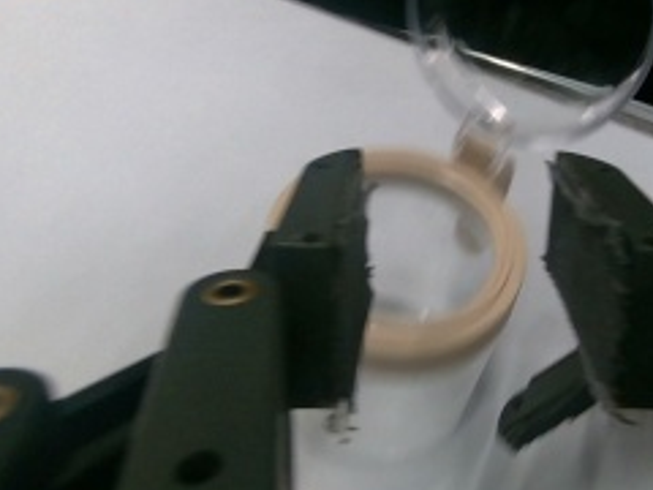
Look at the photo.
Which is closer: the spot at pixel (572, 118), the spot at pixel (1, 200)?
=> the spot at pixel (572, 118)
Which is further off, the spot at pixel (110, 129) or the spot at pixel (567, 377)?
=> the spot at pixel (110, 129)
How far does the spot at pixel (1, 200) sit from the spot at pixel (567, 377)? Roughly is fine. Write numbers in words.
=> two hundred seventy-five millimetres
Range to the spot at pixel (363, 134)? Roughly is fine. Write numbers in words.
=> three hundred fifty-one millimetres
